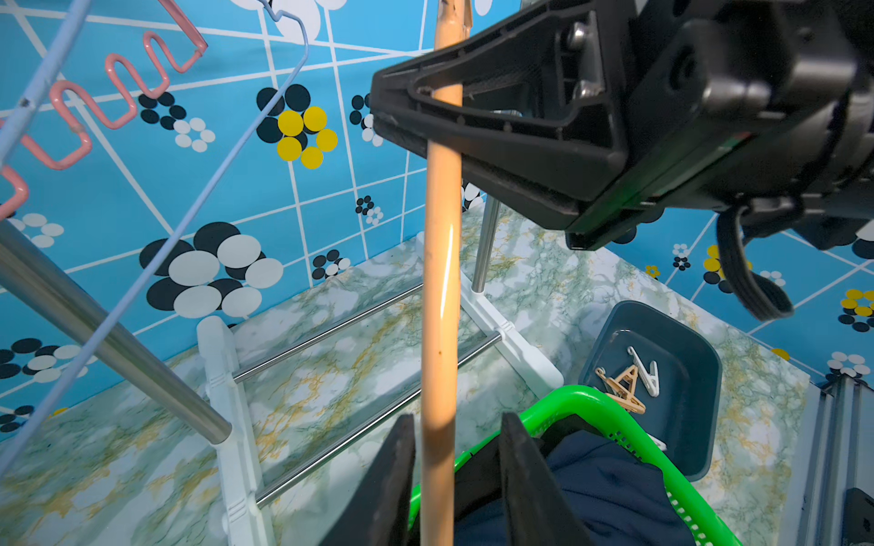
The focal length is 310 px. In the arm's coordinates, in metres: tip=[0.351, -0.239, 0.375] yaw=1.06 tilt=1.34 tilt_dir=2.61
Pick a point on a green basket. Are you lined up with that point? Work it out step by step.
Green basket: pixel (575, 399)
Where the gripper would land if lowered straight down: (451, 429)
Error right in the picture ≈ 0.176 m
Error up in the picture ≈ 0.144 m
Picture right, in the arm's axes = (cos(yaw), sin(yaw)) = (cos(1.06), sin(1.06)) = (0.489, 0.872)
Picture up, in the arm's axes = (-sin(yaw), cos(yaw)) = (-0.872, 0.489)
Move = error right · picture right + error up · picture up = 0.176 · (0.489, 0.872) + 0.144 · (-0.872, 0.489) = (-0.040, 0.224) m
New position = tip + move = (0.351, -0.239) + (-0.040, 0.224) = (0.311, -0.015) m
Length of the move = √((-0.040)² + 0.224²) = 0.228 m
Lined up (within 0.02 m)? 0.228 ≥ 0.02, so no
